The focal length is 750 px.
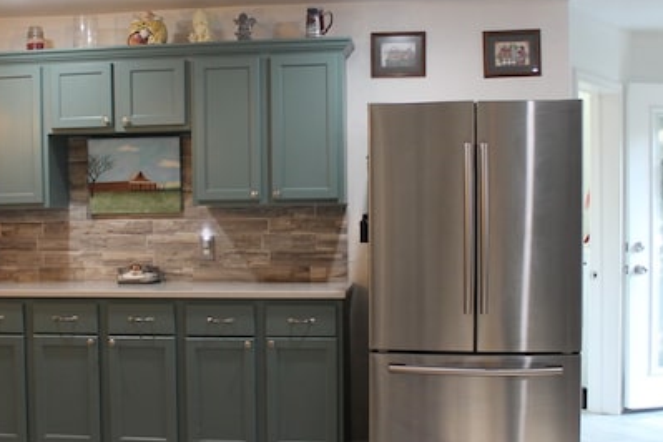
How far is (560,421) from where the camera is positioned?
3347 mm

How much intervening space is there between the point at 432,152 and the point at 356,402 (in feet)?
5.27

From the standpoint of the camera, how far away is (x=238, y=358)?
12.1ft

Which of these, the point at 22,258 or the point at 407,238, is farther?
the point at 22,258

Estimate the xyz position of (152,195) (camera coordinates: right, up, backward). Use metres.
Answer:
(-1.03, 0.15, -4.24)

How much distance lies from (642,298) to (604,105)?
127 cm

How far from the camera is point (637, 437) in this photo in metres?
4.47

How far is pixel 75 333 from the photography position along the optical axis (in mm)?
3751

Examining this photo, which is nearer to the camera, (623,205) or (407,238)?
(407,238)

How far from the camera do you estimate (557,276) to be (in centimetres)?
334

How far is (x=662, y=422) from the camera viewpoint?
4.77 meters

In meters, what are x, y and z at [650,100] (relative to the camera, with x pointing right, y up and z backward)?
(2.05, 0.77, -5.03)

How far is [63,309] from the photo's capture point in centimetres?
376

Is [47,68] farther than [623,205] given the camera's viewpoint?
No

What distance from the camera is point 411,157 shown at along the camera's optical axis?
3358 millimetres

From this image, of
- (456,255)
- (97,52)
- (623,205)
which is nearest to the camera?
(456,255)

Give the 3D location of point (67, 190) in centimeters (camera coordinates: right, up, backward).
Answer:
(-155, 18, -429)

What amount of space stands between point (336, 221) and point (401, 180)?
92cm

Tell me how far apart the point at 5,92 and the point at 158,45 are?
3.01ft

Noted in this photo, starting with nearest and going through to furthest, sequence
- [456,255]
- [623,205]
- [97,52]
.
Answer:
[456,255] < [97,52] < [623,205]

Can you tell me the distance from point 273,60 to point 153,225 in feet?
3.88

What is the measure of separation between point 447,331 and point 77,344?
1.87 meters

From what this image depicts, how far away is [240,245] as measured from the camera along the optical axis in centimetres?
424
